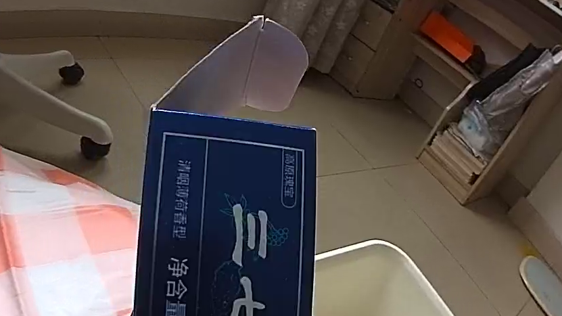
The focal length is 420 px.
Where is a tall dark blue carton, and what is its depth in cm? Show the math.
Pixel: (227, 220)
Endpoints: (136, 287), (311, 296)
Span in the image = sqrt((311 - 136)**2 + (296 - 287)**2) = 175 px
True span ~ 4.0 cm
Distance from the camera = focal length * true span / span in the image = 420 * 4.0 / 175 = 9.6 cm
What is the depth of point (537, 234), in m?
1.197
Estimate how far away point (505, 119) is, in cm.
102.8
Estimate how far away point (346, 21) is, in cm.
133.9
